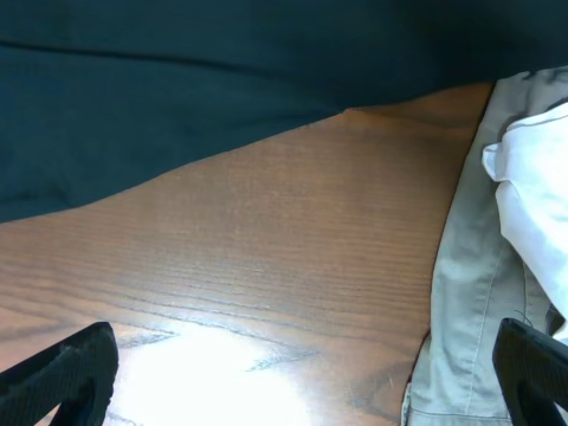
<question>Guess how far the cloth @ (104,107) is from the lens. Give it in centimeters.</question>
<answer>32.9 cm</answer>
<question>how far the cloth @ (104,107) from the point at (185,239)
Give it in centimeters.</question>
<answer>13.2 cm</answer>
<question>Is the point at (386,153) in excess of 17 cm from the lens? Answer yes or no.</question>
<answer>yes</answer>
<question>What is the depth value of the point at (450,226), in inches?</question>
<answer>12.1 in</answer>
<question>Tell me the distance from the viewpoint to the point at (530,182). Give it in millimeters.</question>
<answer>277 mm</answer>
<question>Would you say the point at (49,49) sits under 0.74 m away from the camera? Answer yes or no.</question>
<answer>yes</answer>
